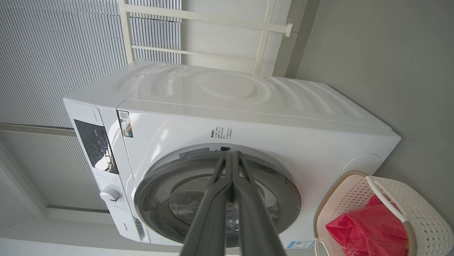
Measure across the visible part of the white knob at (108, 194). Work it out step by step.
Physical size ≈ 4.9 cm
Edges: (103, 189), (115, 201)
Size in pixels = √((115 - 103)² + (201 - 189)²) = 17 px
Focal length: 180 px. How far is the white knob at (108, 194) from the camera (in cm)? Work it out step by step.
Depth = focal length · physical size / size in pixels = 180 · 4.9 / 17 = 51.9 cm
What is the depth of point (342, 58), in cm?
66.6
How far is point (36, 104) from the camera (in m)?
1.252
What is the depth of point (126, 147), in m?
0.408
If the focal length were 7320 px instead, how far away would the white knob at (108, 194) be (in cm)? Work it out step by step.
Depth = focal length · physical size / size in pixels = 7320 · 4.9 / 17 = 2109.9 cm
